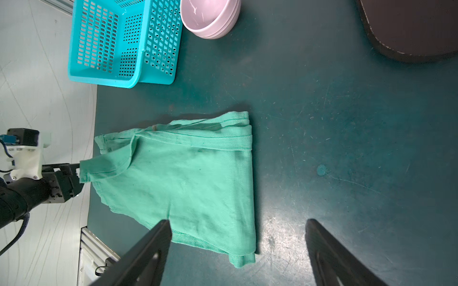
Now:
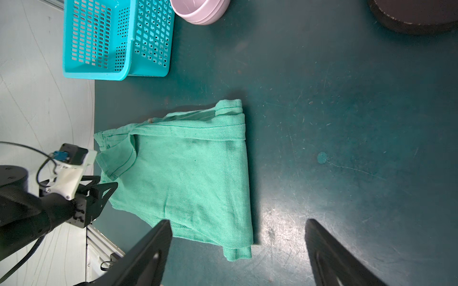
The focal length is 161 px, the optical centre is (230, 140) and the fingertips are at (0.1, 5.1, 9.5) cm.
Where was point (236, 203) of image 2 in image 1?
[245, 211]
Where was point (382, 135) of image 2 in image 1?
[377, 151]
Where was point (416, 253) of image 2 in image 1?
[408, 262]
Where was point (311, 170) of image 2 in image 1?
[310, 181]
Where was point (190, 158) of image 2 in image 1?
[194, 167]
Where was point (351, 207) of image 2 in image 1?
[348, 217]
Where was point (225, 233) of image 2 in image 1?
[233, 241]
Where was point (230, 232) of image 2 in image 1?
[239, 239]
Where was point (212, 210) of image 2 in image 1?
[219, 219]
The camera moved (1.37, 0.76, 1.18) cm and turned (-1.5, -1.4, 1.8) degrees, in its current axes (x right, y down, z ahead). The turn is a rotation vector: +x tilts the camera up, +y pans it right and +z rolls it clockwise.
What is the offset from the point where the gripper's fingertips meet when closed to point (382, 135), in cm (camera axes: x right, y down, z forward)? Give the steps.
In image 1: (377, 151)
Lens distortion: small
With the camera's turn undone = (377, 151) rotated by (1.5, 1.4, -1.8) degrees = (384, 142)
Disparity in y = 142 − 135 = 7 px, too small to triangulate
Depth by eye ≈ 18.9 cm
Right of the camera = (x − centre x) × depth ÷ focal length = (382 − 230) × 18.9 ÷ 161 = 17.8 cm
Down from the camera = (y − centre y) × depth ÷ focal length = (135 − 140) × 18.9 ÷ 161 = -0.6 cm
From the fingertips = (right, down, depth) − fingertips = (17.8, -0.6, 18.9) − (0.1, 5.1, 9.5) = (17.7, -5.7, 9.4) cm
Would the fingertips close on that exact spot? no
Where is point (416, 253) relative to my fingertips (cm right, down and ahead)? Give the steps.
In image 1: (408, 262)
Lens distortion: small
With the camera's turn undone = (408, 262) rotated by (1.5, 1.4, -1.8) degrees = (417, 253)
Disparity in x = 417 − 416 = 1 px, too small to triangulate
Depth by eye ≈ 17.4 cm
Right of the camera ≈ 20.2 cm
Down from the camera ≈ 11.4 cm
From the fingertips = (right, down, depth) − fingertips = (20.2, 11.4, 17.4) − (0.1, 5.1, 9.5) = (20.1, 6.3, 7.9) cm
Would the fingertips close on that exact spot? no
